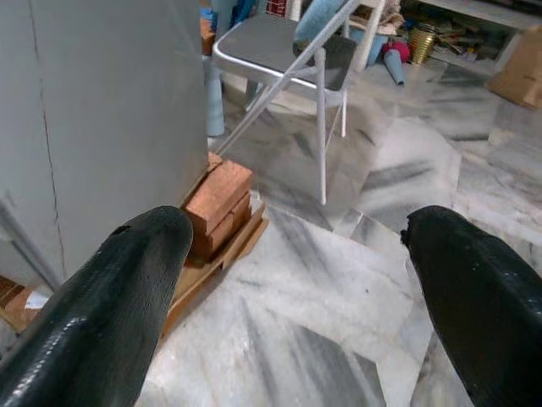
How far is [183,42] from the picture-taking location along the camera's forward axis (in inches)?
23.79

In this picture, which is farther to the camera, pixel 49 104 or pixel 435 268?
pixel 49 104

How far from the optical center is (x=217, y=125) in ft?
4.325

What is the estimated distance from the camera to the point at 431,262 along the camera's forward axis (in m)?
0.089

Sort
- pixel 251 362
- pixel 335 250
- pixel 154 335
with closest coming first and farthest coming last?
pixel 154 335 < pixel 251 362 < pixel 335 250

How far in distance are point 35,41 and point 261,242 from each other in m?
0.763

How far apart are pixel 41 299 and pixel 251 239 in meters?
0.539

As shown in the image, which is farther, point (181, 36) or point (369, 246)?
point (369, 246)

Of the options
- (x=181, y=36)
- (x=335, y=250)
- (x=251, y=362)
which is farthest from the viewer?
(x=335, y=250)

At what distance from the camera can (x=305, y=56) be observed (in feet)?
2.665

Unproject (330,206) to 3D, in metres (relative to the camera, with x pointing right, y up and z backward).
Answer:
(0.199, -0.026, -1.162)

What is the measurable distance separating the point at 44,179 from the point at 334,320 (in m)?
0.730

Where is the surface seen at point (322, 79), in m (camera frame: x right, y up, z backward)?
(0.124, 0.291, -0.843)

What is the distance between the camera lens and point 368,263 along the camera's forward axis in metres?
1.021

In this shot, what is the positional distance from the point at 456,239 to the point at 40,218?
50.0cm

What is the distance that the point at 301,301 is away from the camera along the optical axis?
0.920 metres

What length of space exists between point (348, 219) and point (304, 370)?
0.497 metres

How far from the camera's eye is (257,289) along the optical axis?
930 millimetres

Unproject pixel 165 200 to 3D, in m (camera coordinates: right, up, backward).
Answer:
(-0.227, -0.004, -0.738)

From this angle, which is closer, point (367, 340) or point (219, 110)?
point (367, 340)

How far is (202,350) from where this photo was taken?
2.667 feet

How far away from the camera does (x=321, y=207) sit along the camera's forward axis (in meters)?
1.154

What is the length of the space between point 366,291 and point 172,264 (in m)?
0.946
